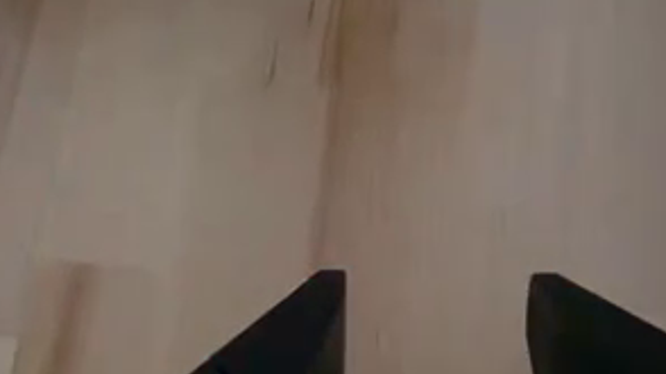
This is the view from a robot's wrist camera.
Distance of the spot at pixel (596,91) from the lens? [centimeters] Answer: about 22.4 centimetres
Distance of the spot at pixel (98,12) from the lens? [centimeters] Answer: about 26.6 centimetres
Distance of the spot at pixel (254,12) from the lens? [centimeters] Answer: about 25.4 centimetres
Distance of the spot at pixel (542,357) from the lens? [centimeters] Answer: about 9.5 centimetres
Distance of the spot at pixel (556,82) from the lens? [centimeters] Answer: about 22.8 centimetres
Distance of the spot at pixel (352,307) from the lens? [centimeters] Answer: about 22.2 centimetres
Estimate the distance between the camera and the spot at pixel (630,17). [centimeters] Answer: about 22.8 centimetres
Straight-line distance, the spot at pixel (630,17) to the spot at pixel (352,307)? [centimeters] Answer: about 12.7 centimetres
